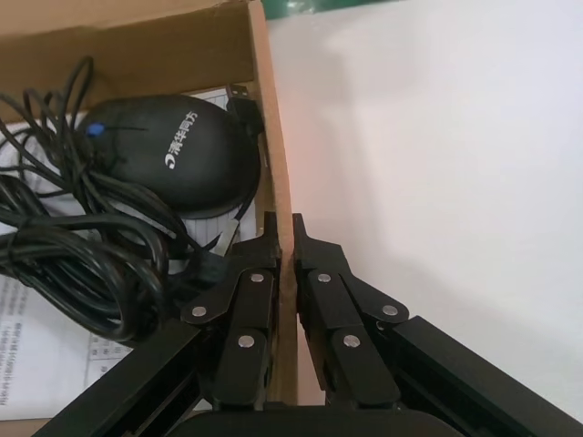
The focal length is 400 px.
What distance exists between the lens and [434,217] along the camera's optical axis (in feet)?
0.63

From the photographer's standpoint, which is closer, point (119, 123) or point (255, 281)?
point (255, 281)

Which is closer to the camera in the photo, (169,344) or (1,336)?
(169,344)

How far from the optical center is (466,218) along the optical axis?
186 millimetres

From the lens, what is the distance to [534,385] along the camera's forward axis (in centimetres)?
16.1

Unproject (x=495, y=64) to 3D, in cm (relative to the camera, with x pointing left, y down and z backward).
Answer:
(-10.0, -7.6, -20.4)

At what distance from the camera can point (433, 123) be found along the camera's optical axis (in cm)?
20.4

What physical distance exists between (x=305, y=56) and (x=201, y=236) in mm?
127

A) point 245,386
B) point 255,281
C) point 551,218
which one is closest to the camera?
point 245,386

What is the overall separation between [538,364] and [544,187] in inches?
2.95

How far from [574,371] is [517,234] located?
57mm

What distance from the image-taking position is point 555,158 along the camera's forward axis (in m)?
0.18

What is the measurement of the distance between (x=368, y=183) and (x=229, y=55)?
0.10 m

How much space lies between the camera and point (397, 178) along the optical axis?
0.20 metres

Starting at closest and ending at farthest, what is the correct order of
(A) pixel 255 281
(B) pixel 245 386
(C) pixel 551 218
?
(B) pixel 245 386 < (A) pixel 255 281 < (C) pixel 551 218

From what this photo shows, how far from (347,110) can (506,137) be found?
0.08 metres

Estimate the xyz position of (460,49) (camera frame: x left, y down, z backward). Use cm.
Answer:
(-8.7, -8.7, -21.2)

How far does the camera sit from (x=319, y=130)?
0.22 m

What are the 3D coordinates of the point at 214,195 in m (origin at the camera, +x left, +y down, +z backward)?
(0.036, -0.011, -0.184)

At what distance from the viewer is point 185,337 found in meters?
0.09

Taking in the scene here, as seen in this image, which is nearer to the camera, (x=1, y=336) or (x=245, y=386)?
(x=245, y=386)

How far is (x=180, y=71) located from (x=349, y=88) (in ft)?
0.31

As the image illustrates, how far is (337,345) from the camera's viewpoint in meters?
0.09
